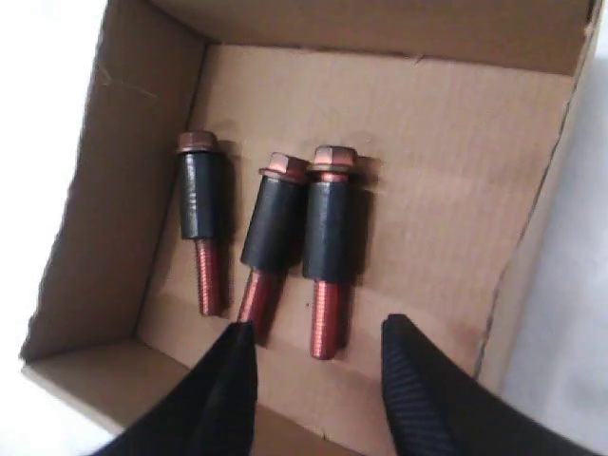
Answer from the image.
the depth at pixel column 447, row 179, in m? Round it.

About 0.17 meters.

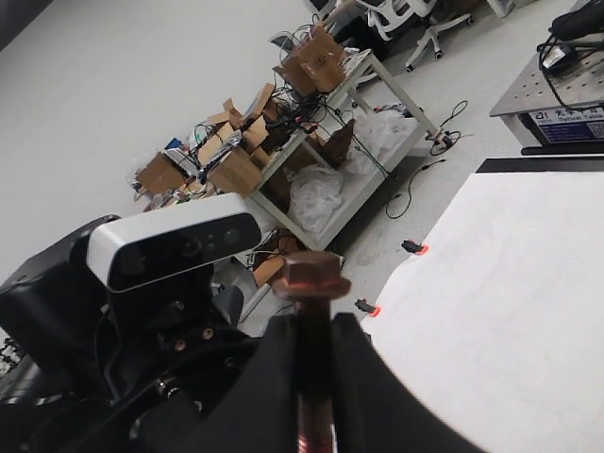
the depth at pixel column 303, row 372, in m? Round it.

About 0.11 meters.

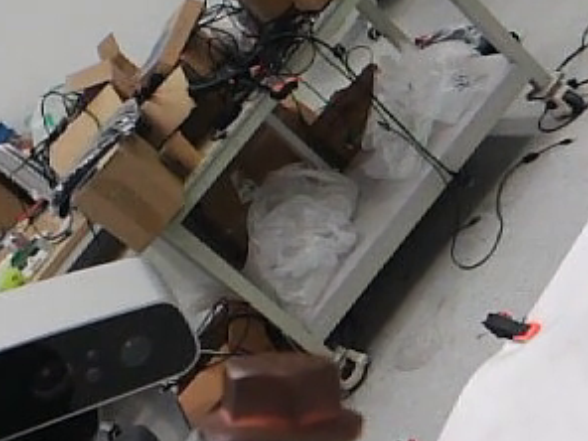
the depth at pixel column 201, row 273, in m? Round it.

About 2.51 meters.

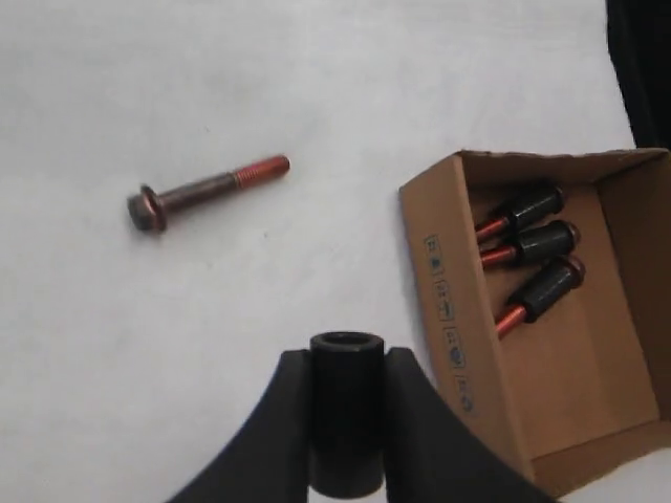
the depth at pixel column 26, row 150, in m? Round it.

About 0.20 meters.

